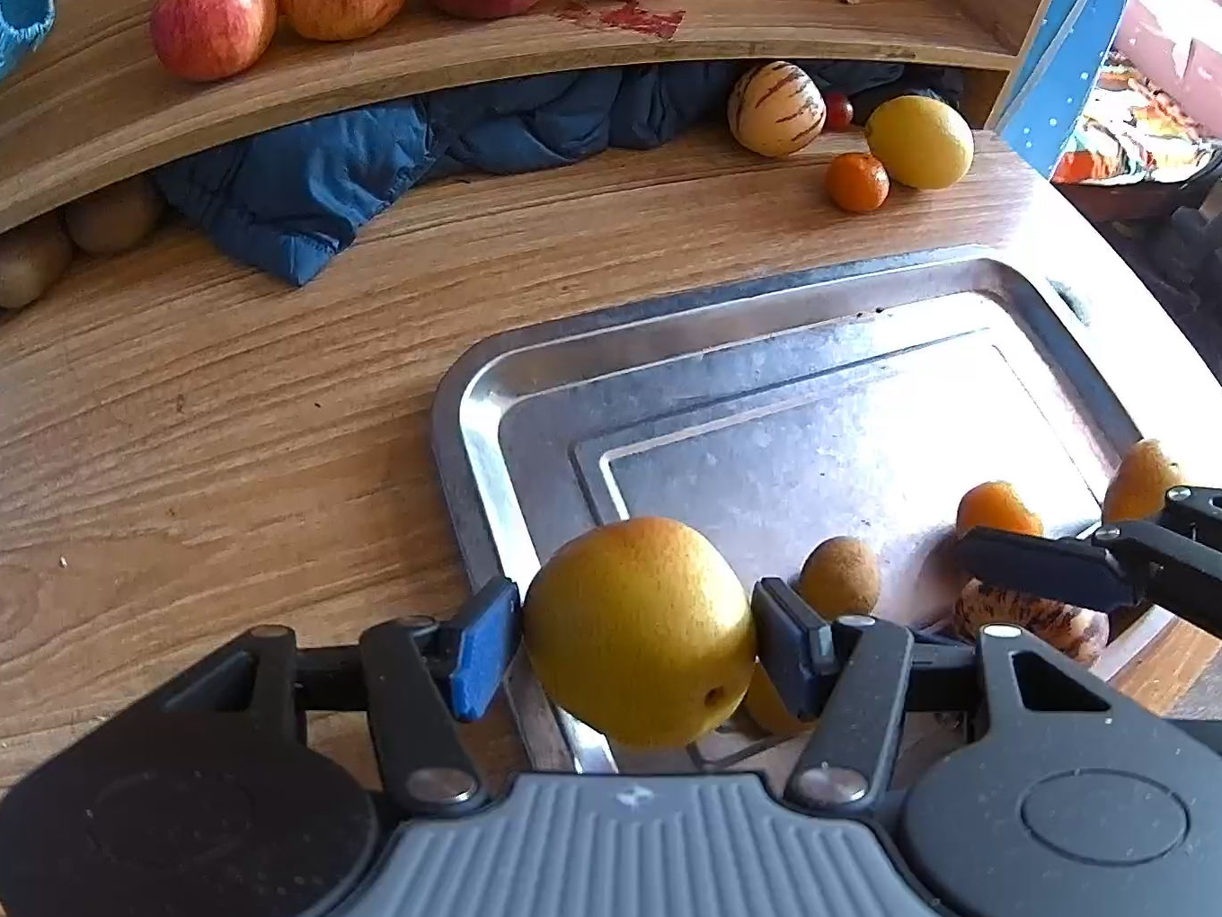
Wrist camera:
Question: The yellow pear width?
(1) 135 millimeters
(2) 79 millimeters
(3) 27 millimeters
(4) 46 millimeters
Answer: 4

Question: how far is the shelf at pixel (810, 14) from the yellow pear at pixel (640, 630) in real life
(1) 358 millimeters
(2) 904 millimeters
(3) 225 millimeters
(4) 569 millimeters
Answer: 1

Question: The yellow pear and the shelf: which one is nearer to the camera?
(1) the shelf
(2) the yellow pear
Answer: 2

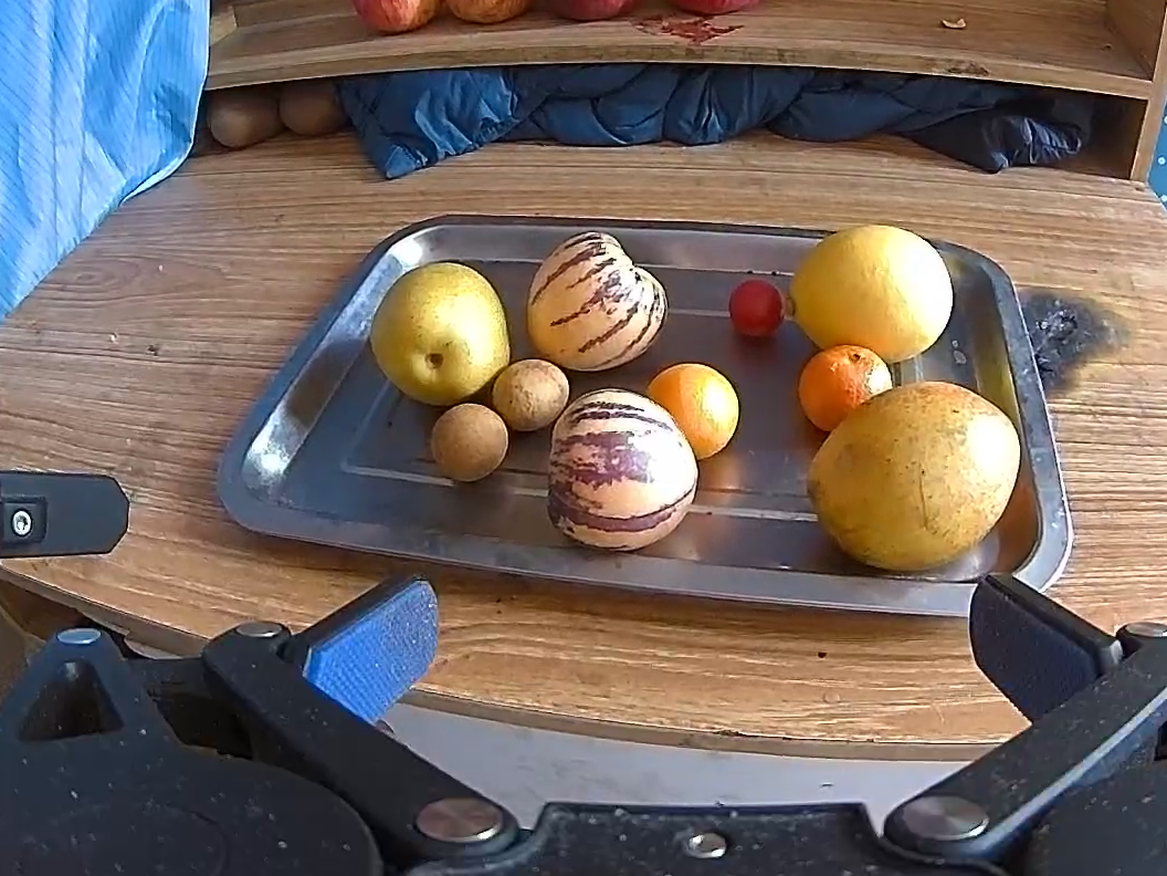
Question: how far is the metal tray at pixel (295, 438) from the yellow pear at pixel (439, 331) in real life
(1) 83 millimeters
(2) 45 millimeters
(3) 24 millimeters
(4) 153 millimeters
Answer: 1

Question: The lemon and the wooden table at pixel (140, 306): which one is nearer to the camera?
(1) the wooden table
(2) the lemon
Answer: 2

